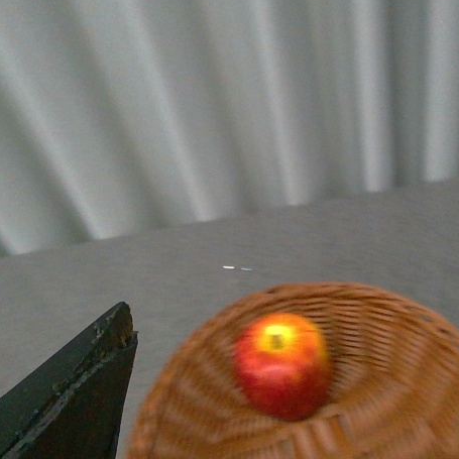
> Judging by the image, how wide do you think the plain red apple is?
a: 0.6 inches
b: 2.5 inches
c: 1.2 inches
b
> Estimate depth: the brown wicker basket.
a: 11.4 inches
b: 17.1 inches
a
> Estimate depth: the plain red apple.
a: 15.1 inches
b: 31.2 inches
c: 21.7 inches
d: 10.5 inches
d
